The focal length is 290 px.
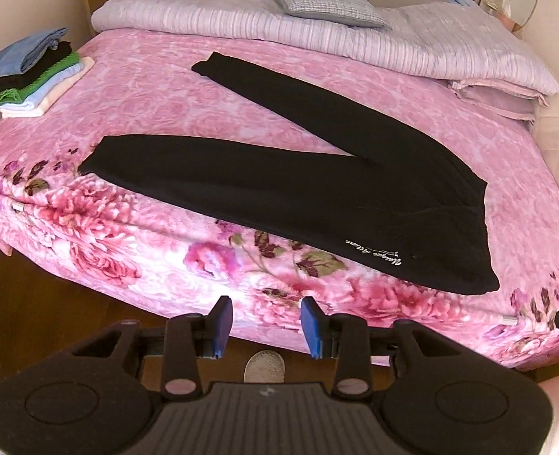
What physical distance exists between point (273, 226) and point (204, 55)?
2.322ft

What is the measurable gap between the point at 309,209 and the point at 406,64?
0.751 m

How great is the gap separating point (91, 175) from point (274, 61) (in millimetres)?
656

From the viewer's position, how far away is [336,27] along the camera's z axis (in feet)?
2.806

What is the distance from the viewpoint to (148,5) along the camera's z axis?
0.864 meters

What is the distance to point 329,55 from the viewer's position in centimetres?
91.2

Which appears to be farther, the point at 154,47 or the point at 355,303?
the point at 154,47

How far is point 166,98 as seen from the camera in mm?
707

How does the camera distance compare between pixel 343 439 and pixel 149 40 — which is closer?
pixel 343 439

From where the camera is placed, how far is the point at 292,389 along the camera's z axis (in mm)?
61

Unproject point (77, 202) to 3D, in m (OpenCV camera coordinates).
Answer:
(-0.405, -0.053, 0.496)

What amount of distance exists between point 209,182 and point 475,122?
3.023ft

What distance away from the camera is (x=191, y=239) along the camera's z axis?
0.491 m

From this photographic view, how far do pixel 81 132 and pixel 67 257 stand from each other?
318mm

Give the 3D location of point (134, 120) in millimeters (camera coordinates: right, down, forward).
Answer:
(-358, -270, 646)

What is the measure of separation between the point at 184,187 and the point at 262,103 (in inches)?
13.40

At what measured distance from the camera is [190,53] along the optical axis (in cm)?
85.5

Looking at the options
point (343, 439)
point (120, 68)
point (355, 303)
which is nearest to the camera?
point (343, 439)

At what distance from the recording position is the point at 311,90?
2.533 ft

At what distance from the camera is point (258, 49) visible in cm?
89.1

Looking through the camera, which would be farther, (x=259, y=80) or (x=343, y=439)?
(x=259, y=80)

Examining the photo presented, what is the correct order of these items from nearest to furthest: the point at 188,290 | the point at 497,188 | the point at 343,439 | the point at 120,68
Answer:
the point at 343,439, the point at 188,290, the point at 497,188, the point at 120,68

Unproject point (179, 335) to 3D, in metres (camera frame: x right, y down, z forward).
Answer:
(-0.031, 0.034, 0.085)
